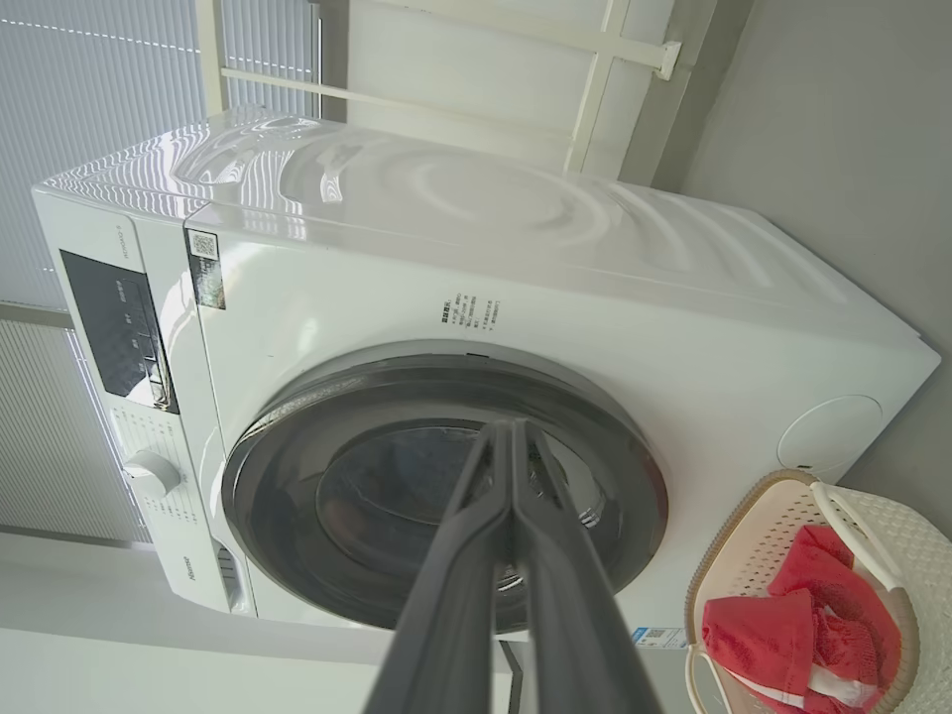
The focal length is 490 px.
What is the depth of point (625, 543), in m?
0.507
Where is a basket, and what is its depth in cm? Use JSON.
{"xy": [943, 603], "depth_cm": 36.9}
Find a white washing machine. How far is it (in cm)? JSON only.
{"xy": [352, 289], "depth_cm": 40.8}
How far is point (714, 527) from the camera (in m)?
0.529
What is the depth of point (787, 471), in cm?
48.3
